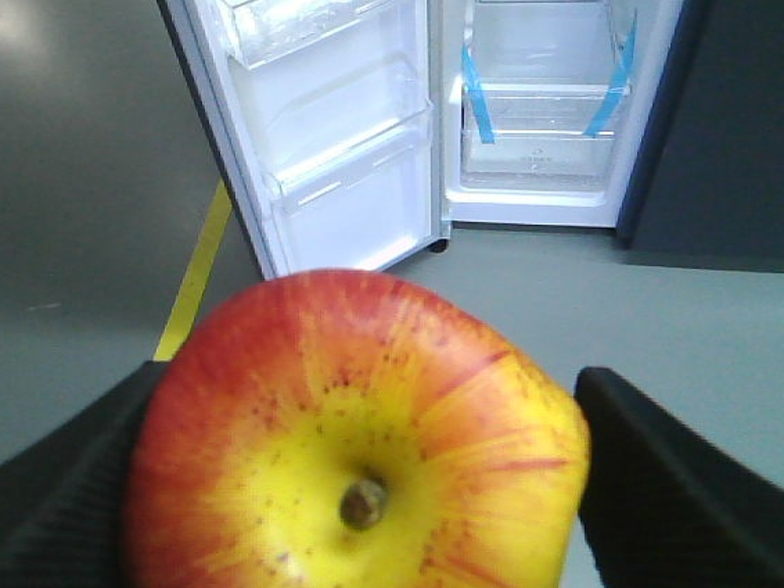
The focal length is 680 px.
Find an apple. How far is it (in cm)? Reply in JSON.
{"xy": [346, 437], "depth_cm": 9.3}
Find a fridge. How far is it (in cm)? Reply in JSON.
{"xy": [396, 85], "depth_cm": 106.2}
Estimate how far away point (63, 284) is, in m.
1.501
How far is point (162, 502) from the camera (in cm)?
9.1
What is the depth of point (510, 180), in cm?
143.4
